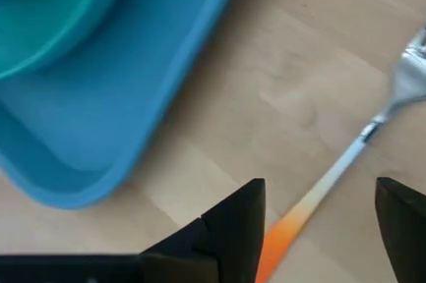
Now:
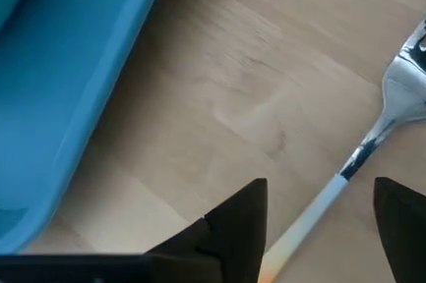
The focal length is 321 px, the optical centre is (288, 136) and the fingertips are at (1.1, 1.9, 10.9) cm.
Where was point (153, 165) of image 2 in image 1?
[209, 136]
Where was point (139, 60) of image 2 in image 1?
[202, 54]
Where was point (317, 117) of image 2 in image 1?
[341, 98]
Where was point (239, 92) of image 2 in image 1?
[281, 79]
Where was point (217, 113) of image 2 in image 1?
[263, 94]
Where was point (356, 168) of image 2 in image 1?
[370, 137]
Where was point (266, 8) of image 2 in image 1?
[304, 15]
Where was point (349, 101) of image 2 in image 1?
[365, 86]
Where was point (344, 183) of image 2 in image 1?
[360, 149]
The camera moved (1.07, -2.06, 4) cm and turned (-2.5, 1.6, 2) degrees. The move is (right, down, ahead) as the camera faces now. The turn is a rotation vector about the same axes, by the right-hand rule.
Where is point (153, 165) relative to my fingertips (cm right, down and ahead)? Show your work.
Match in image 1: (209, 136)
Lens distortion: small
With the camera's turn undone = (209, 136) rotated by (2.5, -1.6, -2) degrees = (199, 125)
Shift in x = 199 - 153 = 46 px
Pixels from centre = 199 - 288 = -89 px
Depth = (focal length × move right - pixels from centre × move ahead) / shift = (321 × 1.07 - (-89) × 4) / 46 = (343.47 - (-356)) / 46 = 699.47 / 46 = 15.2 cm
Right of the camera = (x - centre x) × depth / focal length = (153 - 288) × 15.2 / 321 = -6.4 cm
Down from the camera = (y - centre y) × depth / focal length = (165 - 136) × 15.2 / 321 = 1.4 cm
From the fingertips = (right, down, depth) - fingertips = (-6.4, 1.4, 15.2) - (1.1, 1.9, 10.9) = (-7.5, -0.5, 4.3) cm
If I closed now, would that point be between the fingertips? no
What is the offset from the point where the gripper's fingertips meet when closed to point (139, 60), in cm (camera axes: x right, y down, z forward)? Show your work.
Match in image 1: (202, 54)
Lens distortion: small
With the camera's turn undone = (202, 54) rotated by (2.5, -1.6, -2) degrees = (188, 41)
Shift in x = 188 - 139 = 49 px
Pixels from centre = 188 - 288 = -100 px
Depth = (focal length × move right - pixels from centre × move ahead) / shift = (321 × 1.07 - (-100) × 4) / 49 = (343.47 - (-400)) / 49 = 743.47 / 49 = 15.2 cm
Right of the camera = (x - centre x) × depth / focal length = (139 - 288) × 15.2 / 321 = -7.1 cm
Down from the camera = (y - centre y) × depth / focal length = (60 - 136) × 15.2 / 321 = -3.6 cm
From the fingertips = (right, down, depth) - fingertips = (-7.1, -3.6, 15.2) - (1.1, 1.9, 10.9) = (-8.2, -5.5, 4.3) cm
If I closed now, would that point be between the fingertips? no
